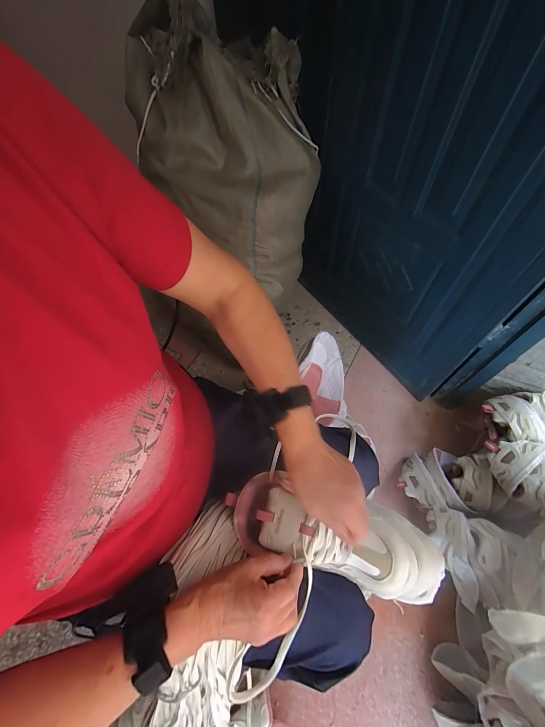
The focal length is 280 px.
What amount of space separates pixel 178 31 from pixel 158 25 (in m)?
0.116

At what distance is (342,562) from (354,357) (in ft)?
2.614

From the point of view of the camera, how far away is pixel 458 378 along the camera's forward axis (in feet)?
2.797

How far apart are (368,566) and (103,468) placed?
12.90 inches

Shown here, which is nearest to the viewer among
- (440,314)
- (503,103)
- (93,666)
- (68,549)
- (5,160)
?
(5,160)

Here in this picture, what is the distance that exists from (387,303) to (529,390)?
0.468 m

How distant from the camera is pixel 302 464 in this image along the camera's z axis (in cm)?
28.3

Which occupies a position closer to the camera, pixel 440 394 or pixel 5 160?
pixel 5 160

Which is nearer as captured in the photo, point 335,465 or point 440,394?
point 335,465

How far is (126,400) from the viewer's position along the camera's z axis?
198 mm

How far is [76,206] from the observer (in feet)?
0.555

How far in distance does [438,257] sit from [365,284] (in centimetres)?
27.5

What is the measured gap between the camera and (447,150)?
0.541 metres

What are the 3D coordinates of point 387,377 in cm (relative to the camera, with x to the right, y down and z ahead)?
(41.9, 5.0, 102.1)

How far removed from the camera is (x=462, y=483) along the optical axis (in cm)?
73.9

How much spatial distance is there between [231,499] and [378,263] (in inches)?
29.84

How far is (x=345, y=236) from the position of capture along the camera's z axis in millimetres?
978

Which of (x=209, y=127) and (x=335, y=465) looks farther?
(x=209, y=127)

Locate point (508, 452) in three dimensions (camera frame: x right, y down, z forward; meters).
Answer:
(0.570, 0.216, 0.677)

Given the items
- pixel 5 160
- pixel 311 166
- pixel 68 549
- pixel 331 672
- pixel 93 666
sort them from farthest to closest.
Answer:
pixel 311 166
pixel 331 672
pixel 93 666
pixel 68 549
pixel 5 160

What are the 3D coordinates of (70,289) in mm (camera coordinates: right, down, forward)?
(-120, -44, 166)

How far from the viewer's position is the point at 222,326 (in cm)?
31.7

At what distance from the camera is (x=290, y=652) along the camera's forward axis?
1.075 feet
